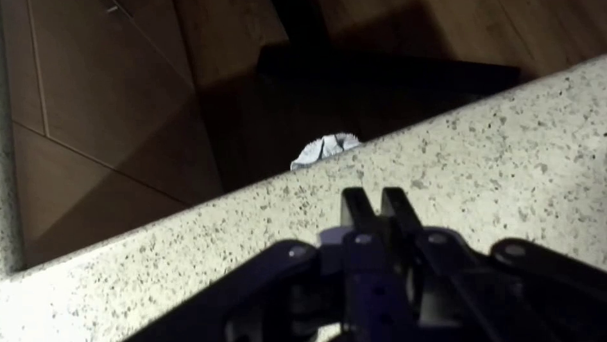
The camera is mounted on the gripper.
From the viewpoint of this photo, the table at pixel [521, 157] is 33 centimetres away.
From the viewpoint of this photo, the spot at [158, 283] is 36 centimetres away.
From the viewpoint of this photo, the spot at [545, 120] is 33 centimetres away.
